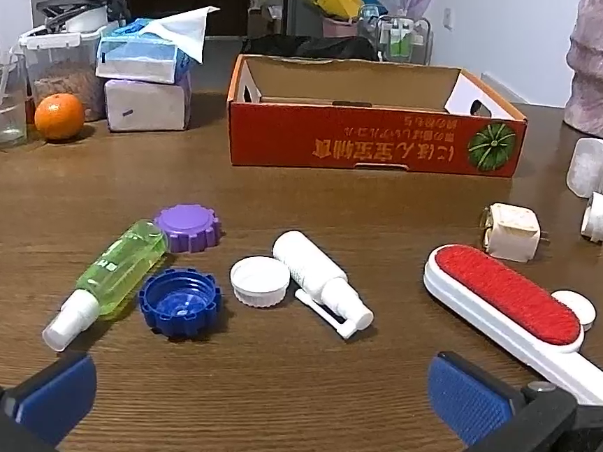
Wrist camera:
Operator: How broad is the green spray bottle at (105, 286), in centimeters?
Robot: about 3.3 centimeters
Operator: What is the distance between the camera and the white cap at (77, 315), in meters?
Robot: about 0.316 meters
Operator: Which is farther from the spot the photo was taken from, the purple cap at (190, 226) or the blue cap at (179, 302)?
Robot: the purple cap
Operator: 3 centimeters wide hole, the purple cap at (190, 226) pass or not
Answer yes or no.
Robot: no
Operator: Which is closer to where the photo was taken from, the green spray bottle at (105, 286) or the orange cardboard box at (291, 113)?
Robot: the green spray bottle
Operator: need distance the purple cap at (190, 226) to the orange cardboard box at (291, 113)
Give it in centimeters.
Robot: about 17.8 centimeters
